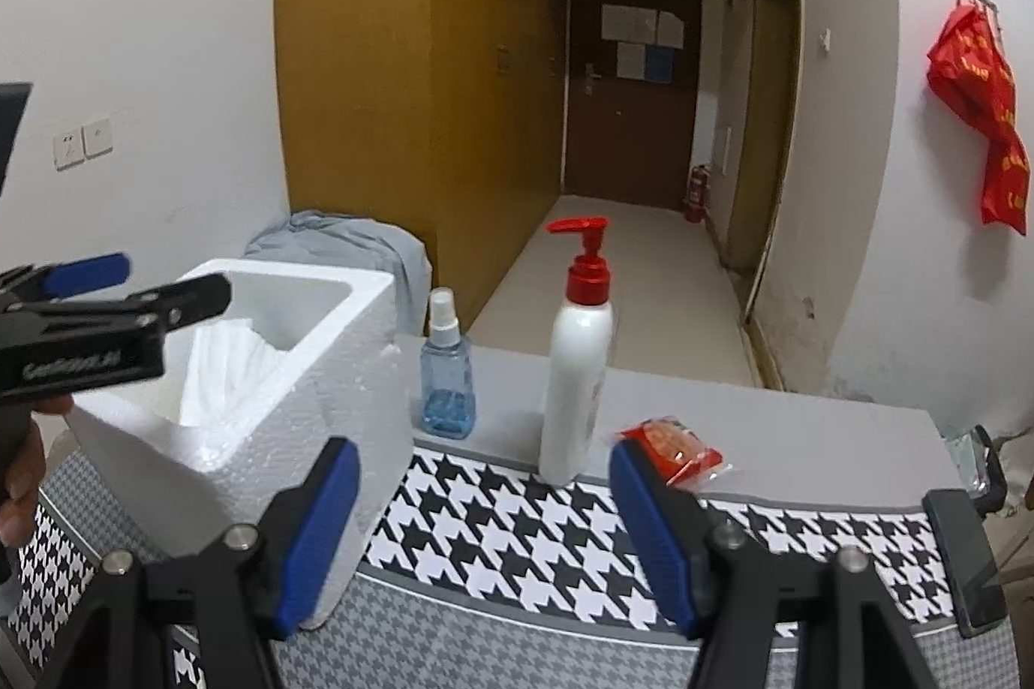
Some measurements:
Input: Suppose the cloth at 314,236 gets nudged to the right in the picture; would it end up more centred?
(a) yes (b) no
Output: (a)
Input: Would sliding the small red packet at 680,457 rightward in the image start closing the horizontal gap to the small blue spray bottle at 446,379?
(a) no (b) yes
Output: (a)
